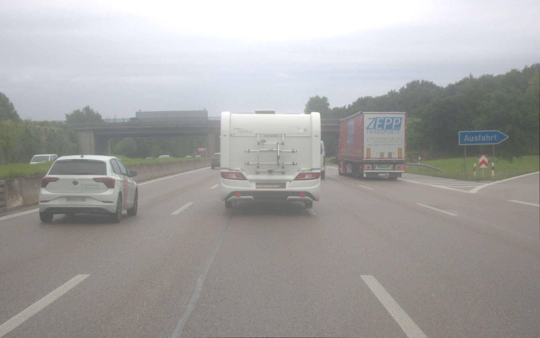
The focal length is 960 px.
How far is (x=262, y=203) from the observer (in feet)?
82.5

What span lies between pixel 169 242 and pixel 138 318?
24.5 feet

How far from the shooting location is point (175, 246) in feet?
51.7

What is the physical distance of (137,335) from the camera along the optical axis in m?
8.10

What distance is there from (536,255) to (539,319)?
5928mm

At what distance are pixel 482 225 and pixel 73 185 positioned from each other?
8609 mm

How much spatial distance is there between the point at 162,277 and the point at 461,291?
3668mm

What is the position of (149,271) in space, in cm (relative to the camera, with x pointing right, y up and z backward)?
(-153, -136, -1247)

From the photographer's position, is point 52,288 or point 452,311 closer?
point 452,311

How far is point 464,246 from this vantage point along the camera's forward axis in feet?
52.5

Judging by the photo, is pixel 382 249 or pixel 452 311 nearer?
pixel 452 311

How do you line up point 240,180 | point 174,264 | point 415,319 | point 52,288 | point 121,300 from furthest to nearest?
point 240,180 > point 174,264 > point 52,288 > point 121,300 > point 415,319

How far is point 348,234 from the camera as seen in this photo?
60.3 ft

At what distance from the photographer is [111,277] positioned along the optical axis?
11.9m

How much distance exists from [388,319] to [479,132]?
196 feet

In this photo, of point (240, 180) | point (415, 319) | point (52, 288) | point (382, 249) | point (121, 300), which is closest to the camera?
point (415, 319)

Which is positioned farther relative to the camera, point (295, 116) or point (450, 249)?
point (295, 116)

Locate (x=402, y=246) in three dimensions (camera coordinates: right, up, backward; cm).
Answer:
(224, -133, -1609)

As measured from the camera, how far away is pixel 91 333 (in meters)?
8.24

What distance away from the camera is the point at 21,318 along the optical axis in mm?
8890

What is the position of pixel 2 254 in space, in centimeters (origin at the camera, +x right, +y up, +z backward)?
(-393, -130, -1423)

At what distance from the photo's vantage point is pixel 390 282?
1177cm

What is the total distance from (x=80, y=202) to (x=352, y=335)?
433 inches
